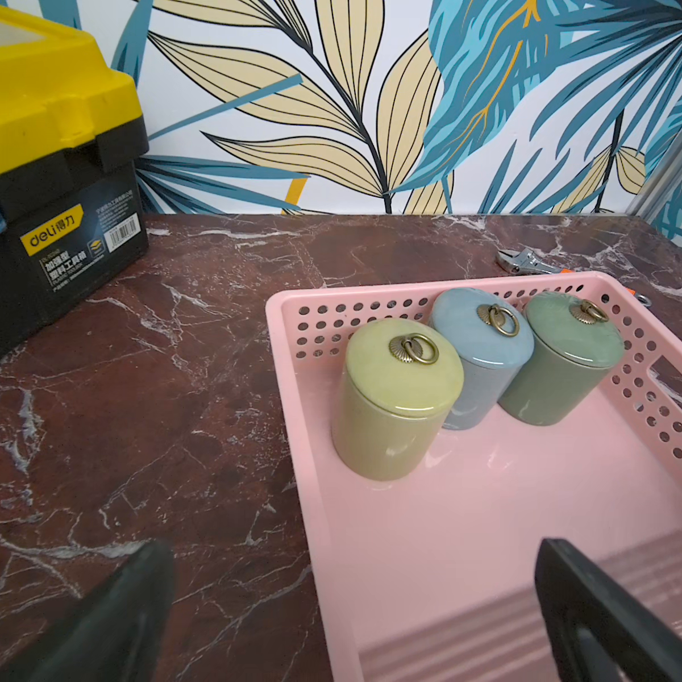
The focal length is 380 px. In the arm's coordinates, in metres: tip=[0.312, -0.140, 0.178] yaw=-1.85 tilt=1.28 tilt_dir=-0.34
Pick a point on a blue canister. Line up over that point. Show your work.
Blue canister: at (485, 328)
Spot straight below the gripper: (294, 668)
Offset right in the picture ~ 0.110 m
Offset up in the picture ~ 0.171 m
Picture right, in the arm's axes = (cos(yaw), sin(yaw)) = (cos(-1.85), sin(-1.85)) = (-0.276, -0.961)
Picture up, in the arm's axes = (-sin(yaw), cos(yaw)) = (0.961, -0.276)
Move = offset right * picture right + offset up * picture up = 0.110 * (-0.276, -0.961) + 0.171 * (0.961, -0.276) = (0.134, -0.153) m
Target = tip + move = (0.312, -0.140) + (0.134, -0.153) = (0.446, -0.293) m
Distance to move = sqrt(0.134**2 + (-0.153)**2) = 0.203 m
Lined up to begin with (within 0.02 m)? 0.203 >= 0.02, so no
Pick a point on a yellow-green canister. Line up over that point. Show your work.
Yellow-green canister: at (402, 379)
Spot straight below the gripper: (294, 668)
Offset right in the picture ~ 0.043 m
Offset up in the picture ~ 0.117 m
Picture right, in the arm's axes = (cos(yaw), sin(yaw)) = (cos(-1.85), sin(-1.85)) = (-0.276, -0.961)
Picture up, in the arm's axes = (-sin(yaw), cos(yaw)) = (0.961, -0.276)
Move = offset right * picture right + offset up * picture up = 0.043 * (-0.276, -0.961) + 0.117 * (0.961, -0.276) = (0.101, -0.074) m
Target = tip + move = (0.312, -0.140) + (0.101, -0.074) = (0.413, -0.214) m
Distance to move = sqrt(0.101**2 + (-0.074)**2) = 0.125 m
Lined up to begin with (within 0.02 m)? 0.125 >= 0.02, so no
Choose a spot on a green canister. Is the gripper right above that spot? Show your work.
Green canister: at (579, 342)
Spot straight below the gripper: (294, 668)
Offset right in the picture ~ 0.189 m
Offset up in the picture ~ 0.175 m
Picture right, in the arm's axes = (cos(yaw), sin(yaw)) = (cos(-1.85), sin(-1.85)) = (-0.276, -0.961)
Picture up, in the arm's axes = (-sin(yaw), cos(yaw)) = (0.961, -0.276)
Move = offset right * picture right + offset up * picture up = 0.189 * (-0.276, -0.961) + 0.175 * (0.961, -0.276) = (0.116, -0.230) m
Target = tip + move = (0.312, -0.140) + (0.116, -0.230) = (0.428, -0.370) m
Distance to move = sqrt(0.116**2 + (-0.230)**2) = 0.258 m
Lined up (within 0.02 m)? 0.258 >= 0.02, so no
